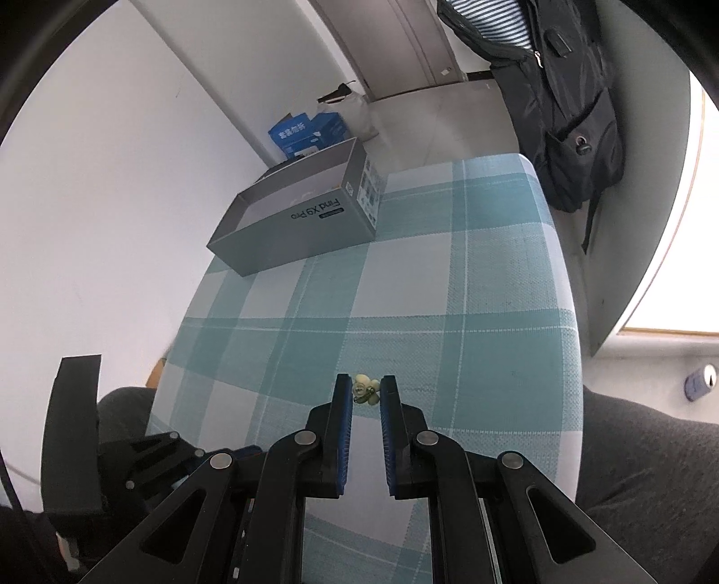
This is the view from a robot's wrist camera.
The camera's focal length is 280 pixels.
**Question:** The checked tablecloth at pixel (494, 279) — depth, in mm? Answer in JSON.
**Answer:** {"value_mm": 170}

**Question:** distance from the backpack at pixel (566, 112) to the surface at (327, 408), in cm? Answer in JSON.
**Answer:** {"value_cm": 40.4}

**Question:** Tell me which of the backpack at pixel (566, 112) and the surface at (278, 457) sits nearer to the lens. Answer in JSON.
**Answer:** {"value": "surface at (278, 457)"}

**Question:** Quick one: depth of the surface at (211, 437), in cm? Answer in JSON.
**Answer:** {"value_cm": 20.9}

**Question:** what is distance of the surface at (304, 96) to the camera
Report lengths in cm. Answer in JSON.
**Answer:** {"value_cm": 133.7}

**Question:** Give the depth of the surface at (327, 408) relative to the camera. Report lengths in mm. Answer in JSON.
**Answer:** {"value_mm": 92}

